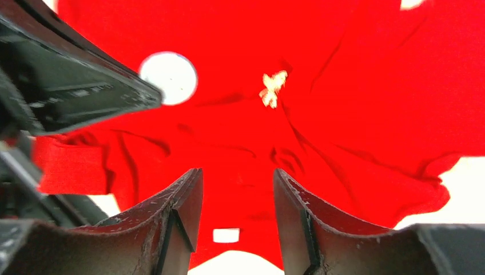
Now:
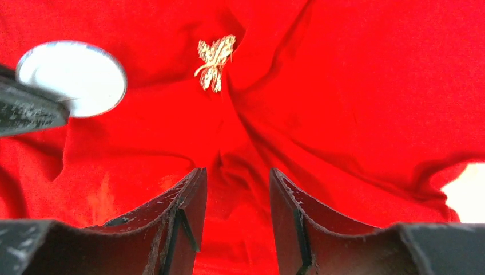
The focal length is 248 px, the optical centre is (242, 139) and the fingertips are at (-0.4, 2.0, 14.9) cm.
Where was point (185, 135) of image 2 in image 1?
[250, 135]
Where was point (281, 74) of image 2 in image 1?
[319, 96]
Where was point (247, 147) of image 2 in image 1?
[293, 143]
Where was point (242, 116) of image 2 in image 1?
[291, 123]
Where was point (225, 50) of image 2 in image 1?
[280, 81]
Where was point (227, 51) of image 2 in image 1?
[281, 81]
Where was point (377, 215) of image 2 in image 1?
[389, 193]
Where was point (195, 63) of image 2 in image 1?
[259, 88]
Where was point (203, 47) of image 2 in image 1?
[266, 78]
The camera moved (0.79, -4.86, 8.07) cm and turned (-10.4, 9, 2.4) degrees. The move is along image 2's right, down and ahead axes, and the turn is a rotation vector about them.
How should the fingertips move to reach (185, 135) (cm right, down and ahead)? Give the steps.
In image 1: (250, 135)
Lens distortion: small
Corrected for the turn = (250, 135) rotated by (10.4, -9, -2.4) degrees = (209, 90)
Disparity in y = 90 - 135 = -45 px
Pixels from centre = 90 - 139 = -49 px
Depth = (focal length × move down - pixels from centre × move ahead) / disparity = (248 × (-4.86) - (-49) × 8.07) / (-45) = (-1205.28 - (-395.43)) / (-45) = -809.85 / (-45) = 18.0 cm
Right of the camera = (x - centre x) × depth / focal length = (185 - 242) × 18.0 / 248 = -4.1 cm
Down from the camera = (y - centre y) × depth / focal length = (135 - 139) × 18.0 / 248 = -0.3 cm
Offset = (right, down, depth) - fingertips = (-4.1, -0.3, 18.0) - (-0.4, 2.0, 14.9) = (-3.7, -2.3, 3.1) cm
Would closing now pinch that exact spot? no
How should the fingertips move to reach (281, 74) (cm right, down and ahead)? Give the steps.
In image 1: (319, 96)
Lens distortion: small
Corrected for the turn = (319, 96) rotated by (10.4, -9, -2.4) degrees = (278, 47)
Disparity in y = 47 - 74 = -27 px
Pixels from centre = 47 - 139 = -92 px
Depth = (focal length × move down - pixels from centre × move ahead) / disparity = (248 × (-4.86) - (-92) × 8.07) / (-27) = (-1205.28 - (-742.44)) / (-27) = -462.84 / (-27) = 17.1 cm
Right of the camera = (x - centre x) × depth / focal length = (281 - 242) × 17.1 / 248 = 2.7 cm
Down from the camera = (y - centre y) × depth / focal length = (74 - 139) × 17.1 / 248 = -4.5 cm
Offset = (right, down, depth) - fingertips = (2.7, -4.5, 17.1) - (-0.4, 2.0, 14.9) = (3.1, -6.5, 2.2) cm
Would closing now pinch that exact spot? no
